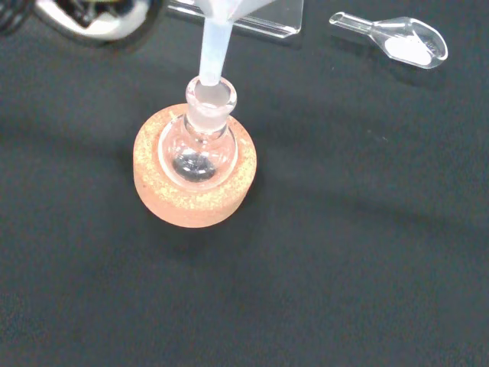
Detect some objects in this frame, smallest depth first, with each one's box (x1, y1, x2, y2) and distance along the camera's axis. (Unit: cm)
clear glass flask: [157, 76, 238, 190]; 27.8 cm
cork ring stand: [133, 104, 257, 228]; 28.1 cm
clear plastic tray: [168, 0, 304, 39]; 40.4 cm
glass weighing scoop: [329, 12, 448, 69]; 41.5 cm

